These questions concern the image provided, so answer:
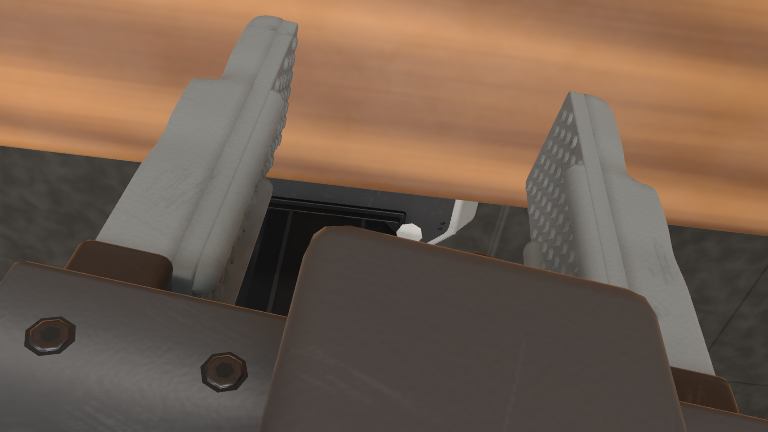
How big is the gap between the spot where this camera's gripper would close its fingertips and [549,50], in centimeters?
17.2

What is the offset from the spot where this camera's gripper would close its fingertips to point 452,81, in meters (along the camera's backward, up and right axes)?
(-0.162, 0.039, 0.024)

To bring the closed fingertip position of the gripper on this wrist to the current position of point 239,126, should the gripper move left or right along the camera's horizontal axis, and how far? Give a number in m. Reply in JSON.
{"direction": "left", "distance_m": 0.033}

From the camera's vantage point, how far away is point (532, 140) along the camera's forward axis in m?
0.338

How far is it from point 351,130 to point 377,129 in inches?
0.52

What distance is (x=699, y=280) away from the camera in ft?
4.883

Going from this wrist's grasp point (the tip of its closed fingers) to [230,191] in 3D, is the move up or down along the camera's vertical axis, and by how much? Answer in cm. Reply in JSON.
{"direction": "down", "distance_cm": 2.2}

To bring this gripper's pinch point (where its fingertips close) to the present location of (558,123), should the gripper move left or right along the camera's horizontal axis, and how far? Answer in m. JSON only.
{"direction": "right", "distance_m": 0.031}

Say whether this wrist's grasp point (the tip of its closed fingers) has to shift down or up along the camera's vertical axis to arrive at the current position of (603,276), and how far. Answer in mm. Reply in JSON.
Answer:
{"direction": "down", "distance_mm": 35}

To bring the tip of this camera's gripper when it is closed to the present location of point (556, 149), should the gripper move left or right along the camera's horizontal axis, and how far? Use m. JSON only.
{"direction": "right", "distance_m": 0.030}

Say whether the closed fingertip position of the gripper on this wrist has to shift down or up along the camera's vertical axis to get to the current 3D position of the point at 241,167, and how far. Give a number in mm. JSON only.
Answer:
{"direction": "down", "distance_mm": 18}

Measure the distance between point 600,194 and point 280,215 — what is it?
0.937m

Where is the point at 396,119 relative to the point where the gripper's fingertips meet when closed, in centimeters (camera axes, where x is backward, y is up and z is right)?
(-17.7, 2.3, -0.2)

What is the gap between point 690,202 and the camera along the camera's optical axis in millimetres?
360

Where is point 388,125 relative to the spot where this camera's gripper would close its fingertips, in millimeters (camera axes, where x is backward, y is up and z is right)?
(-180, 20, -6)

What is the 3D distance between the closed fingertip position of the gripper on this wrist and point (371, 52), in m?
0.163

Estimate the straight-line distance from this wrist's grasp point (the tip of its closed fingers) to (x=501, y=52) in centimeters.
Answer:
16.6

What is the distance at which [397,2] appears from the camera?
29.4 centimetres

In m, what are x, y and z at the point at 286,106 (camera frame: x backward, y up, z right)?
(-0.153, 0.025, -0.022)

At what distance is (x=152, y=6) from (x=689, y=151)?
0.270m
